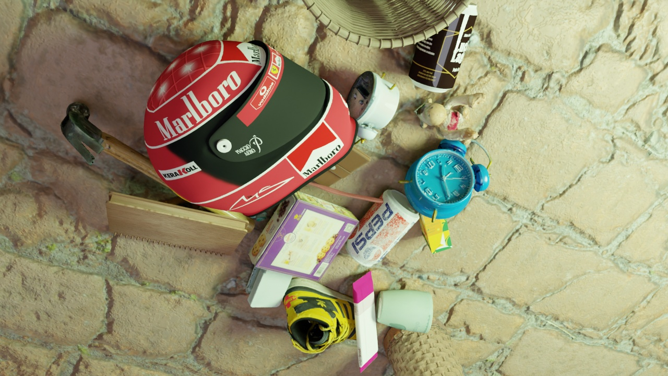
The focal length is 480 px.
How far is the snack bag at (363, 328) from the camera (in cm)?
97.4
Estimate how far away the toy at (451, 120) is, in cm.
78.3
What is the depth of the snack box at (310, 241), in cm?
84.1
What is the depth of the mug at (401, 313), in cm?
100.5
